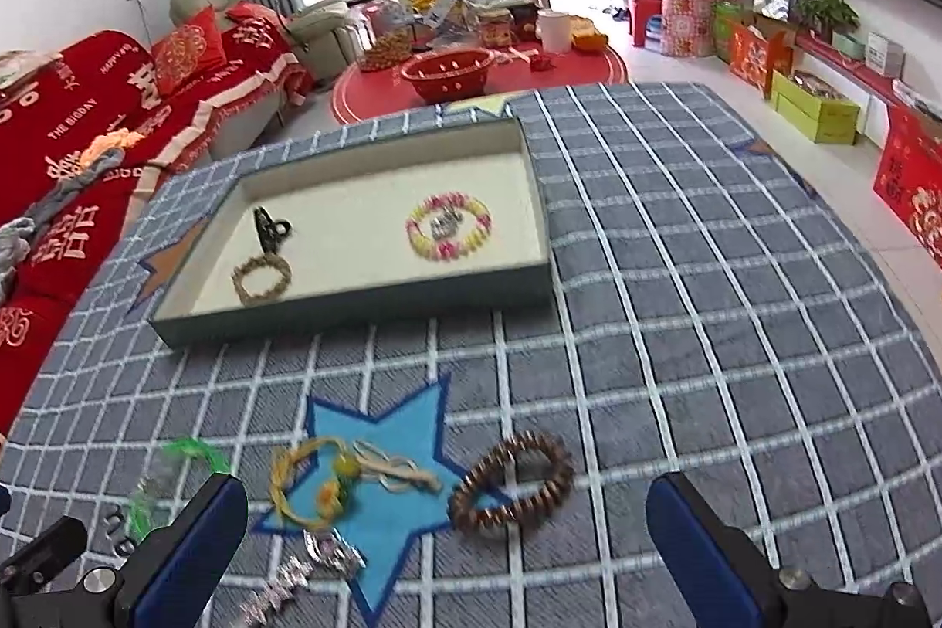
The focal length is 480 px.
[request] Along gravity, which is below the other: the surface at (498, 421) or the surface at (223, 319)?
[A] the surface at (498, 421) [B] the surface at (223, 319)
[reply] [A] the surface at (498, 421)
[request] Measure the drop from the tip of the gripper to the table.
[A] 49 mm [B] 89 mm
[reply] [B] 89 mm
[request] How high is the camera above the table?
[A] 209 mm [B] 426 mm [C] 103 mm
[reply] [A] 209 mm
